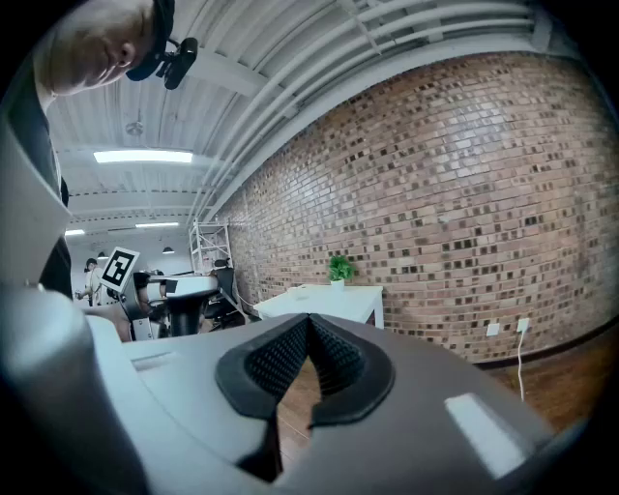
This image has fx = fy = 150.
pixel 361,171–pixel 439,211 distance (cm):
61.7
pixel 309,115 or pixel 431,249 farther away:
pixel 309,115
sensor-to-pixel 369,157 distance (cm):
95.9
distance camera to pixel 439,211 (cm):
72.0
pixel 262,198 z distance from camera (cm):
186.6
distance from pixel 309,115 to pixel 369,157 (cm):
87.1
